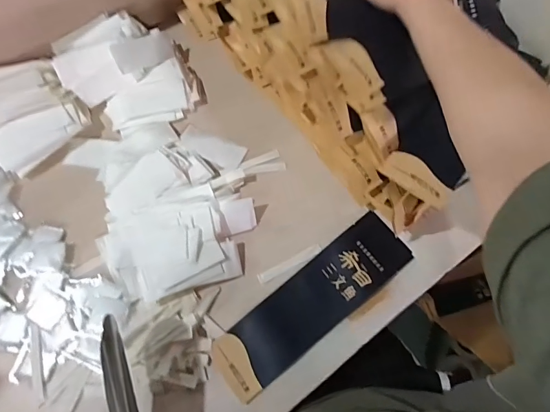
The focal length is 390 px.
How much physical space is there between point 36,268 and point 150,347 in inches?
7.44

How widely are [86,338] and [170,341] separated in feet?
0.32

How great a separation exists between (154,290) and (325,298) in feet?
0.69

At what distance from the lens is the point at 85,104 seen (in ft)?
1.94

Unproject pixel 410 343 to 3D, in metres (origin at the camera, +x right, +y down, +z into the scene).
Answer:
(0.361, 0.364, 1.076)

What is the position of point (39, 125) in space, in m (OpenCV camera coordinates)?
(-0.330, -0.113, 0.547)

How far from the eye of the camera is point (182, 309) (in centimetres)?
49.4

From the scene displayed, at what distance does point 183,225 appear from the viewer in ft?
1.67

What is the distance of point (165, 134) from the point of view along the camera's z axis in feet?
1.88

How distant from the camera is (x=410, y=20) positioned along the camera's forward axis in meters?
0.40

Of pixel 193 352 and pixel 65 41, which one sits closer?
pixel 193 352

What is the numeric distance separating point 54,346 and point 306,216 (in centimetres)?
34.8

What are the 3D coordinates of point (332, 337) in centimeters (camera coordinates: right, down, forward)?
(7.0, 15.9, 49.0)

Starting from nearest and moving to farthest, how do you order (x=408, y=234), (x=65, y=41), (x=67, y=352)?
1. (x=67, y=352)
2. (x=408, y=234)
3. (x=65, y=41)

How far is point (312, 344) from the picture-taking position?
1.597ft

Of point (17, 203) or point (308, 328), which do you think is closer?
point (308, 328)

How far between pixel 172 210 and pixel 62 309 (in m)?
0.18

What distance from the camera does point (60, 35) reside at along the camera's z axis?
1.908 feet

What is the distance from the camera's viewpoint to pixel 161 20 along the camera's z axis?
659mm

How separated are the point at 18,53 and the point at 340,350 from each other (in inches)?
23.66

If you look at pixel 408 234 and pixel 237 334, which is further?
pixel 408 234

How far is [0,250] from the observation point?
52.4cm

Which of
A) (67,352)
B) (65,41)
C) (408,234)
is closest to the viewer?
(67,352)
